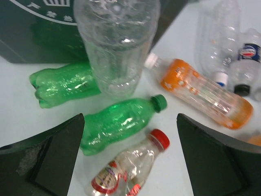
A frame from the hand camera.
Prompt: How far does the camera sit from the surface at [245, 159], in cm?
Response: 5.9cm.

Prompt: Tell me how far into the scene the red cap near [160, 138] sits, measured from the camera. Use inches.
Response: 10.4in.

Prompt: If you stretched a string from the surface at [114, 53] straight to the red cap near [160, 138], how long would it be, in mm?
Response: 178mm.

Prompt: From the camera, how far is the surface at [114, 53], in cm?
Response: 13.3cm.

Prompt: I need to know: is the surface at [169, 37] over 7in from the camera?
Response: Yes.

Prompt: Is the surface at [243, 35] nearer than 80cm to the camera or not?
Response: Yes.

